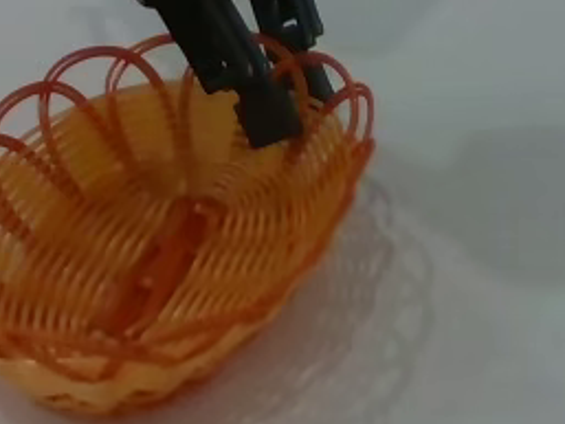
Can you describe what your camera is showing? My black gripper is at the rim of an orange woven basket with a looped edge, which is tilted above a pale, plain surface.
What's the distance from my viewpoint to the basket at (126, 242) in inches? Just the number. 16.9
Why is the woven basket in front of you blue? It isn't blue; it's orange.
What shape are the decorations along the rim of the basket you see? Rounded, overlapping loops
